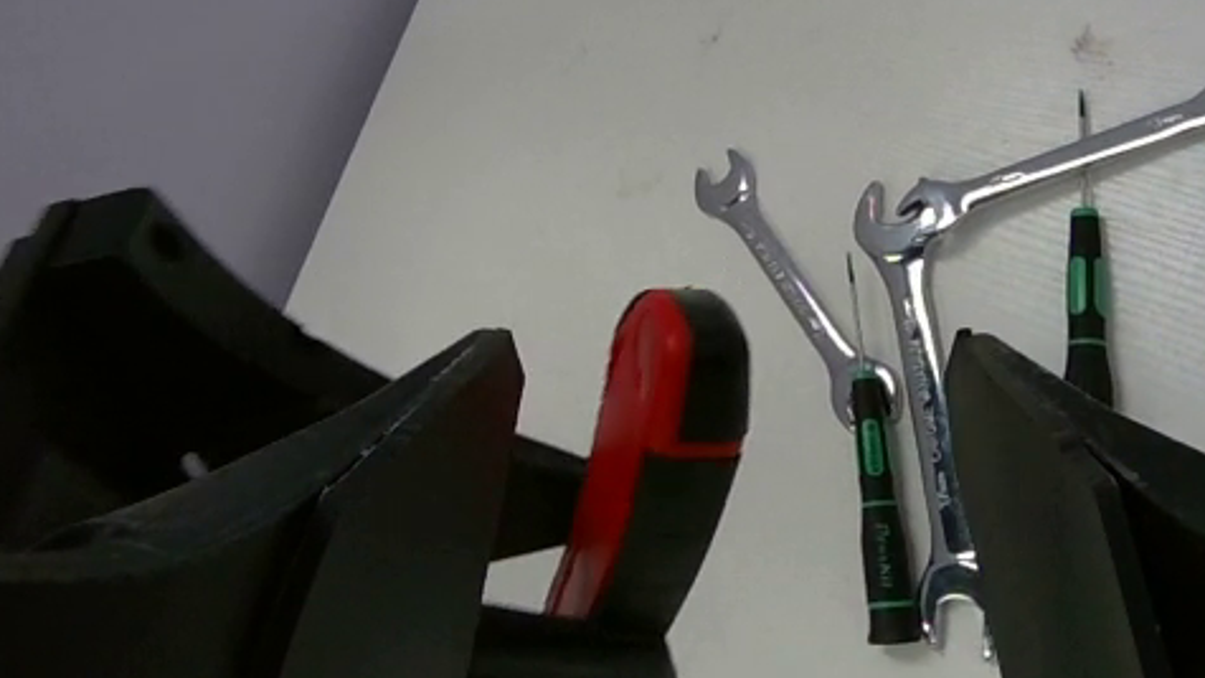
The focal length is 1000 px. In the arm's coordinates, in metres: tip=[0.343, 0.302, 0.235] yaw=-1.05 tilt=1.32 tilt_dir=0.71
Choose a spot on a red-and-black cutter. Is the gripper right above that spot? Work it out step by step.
Red-and-black cutter: at (670, 427)
Where the gripper would land: (744, 360)
Gap right in the picture ≈ -0.014 m
Gap up in the picture ≈ -0.010 m
Picture right, in the arm's axes = (cos(yaw), sin(yaw)) = (cos(-1.05), sin(-1.05)) = (0.498, -0.867)
Picture up, in the arm's axes = (-sin(yaw), cos(yaw)) = (0.867, 0.498)
Move = gap right * picture right + gap up * picture up = -0.014 * (0.498, -0.867) + (-0.010) * (0.867, 0.498) = (-0.016, 0.007) m
Target = tip + move = (0.343, 0.302) + (-0.016, 0.007) = (0.327, 0.309) m
Distance to move = sqrt((-0.016)^2 + 0.007^2) = 0.017 m
Lined up (within 0.02 m)? 0.017 < 0.02, so yes
